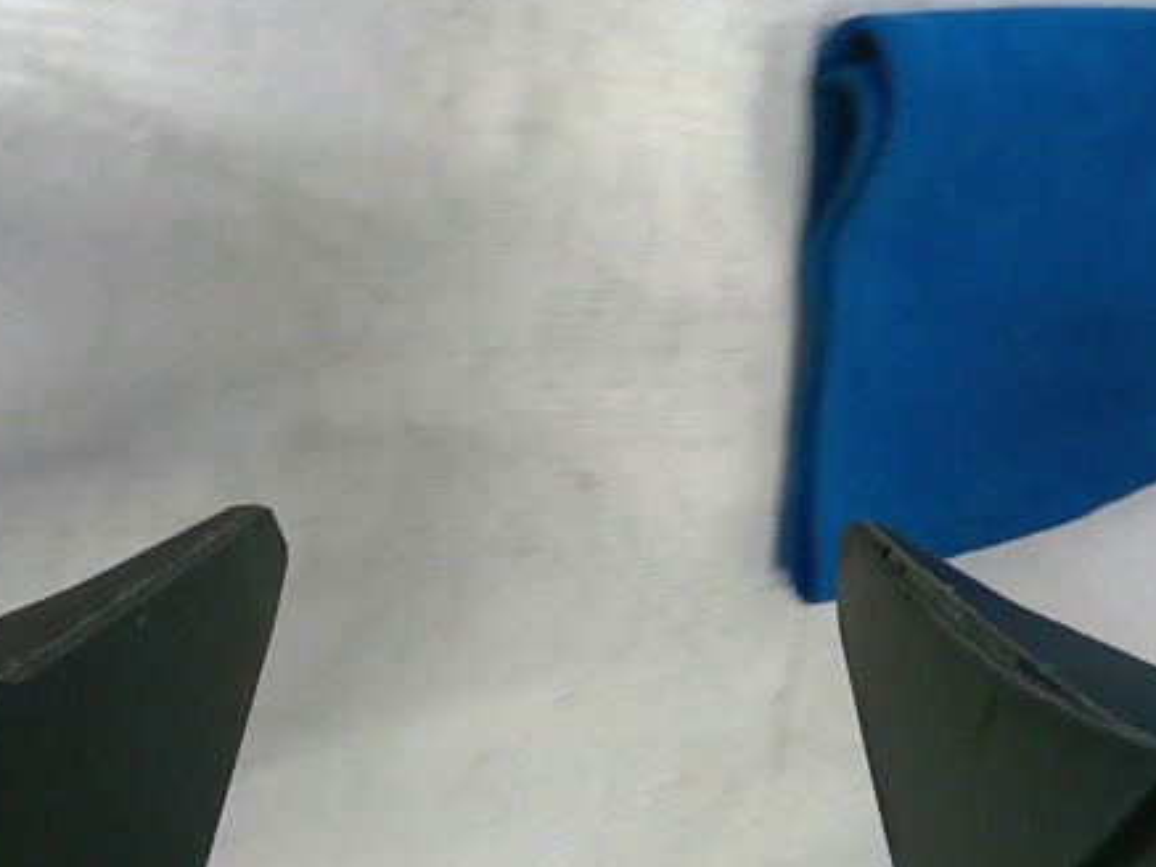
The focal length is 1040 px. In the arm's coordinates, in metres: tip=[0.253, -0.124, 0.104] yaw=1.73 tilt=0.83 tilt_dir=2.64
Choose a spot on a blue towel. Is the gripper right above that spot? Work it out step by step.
Blue towel: at (1075, 199)
Where the gripper would land: (335, 407)
Offset right in the picture ≈ 0.238 m
Offset up in the picture ≈ 0.039 m
Picture right, in the arm's axes = (cos(yaw), sin(yaw)) = (cos(1.73), sin(1.73)) = (-0.159, 0.987)
Picture up, in the arm's axes = (-sin(yaw), cos(yaw)) = (-0.987, -0.159)
Move = offset right × picture right + offset up × picture up = 0.238 × (-0.159, 0.987) + 0.039 × (-0.987, -0.159) = (-0.076, 0.229) m
New position = tip + move = (0.253, -0.124) + (-0.076, 0.229) = (0.177, 0.105) m
Distance to move = √((-0.076)² + 0.229²) = 0.241 m
Lined up (within 0.02 m)? 0.241 ≥ 0.02, so no
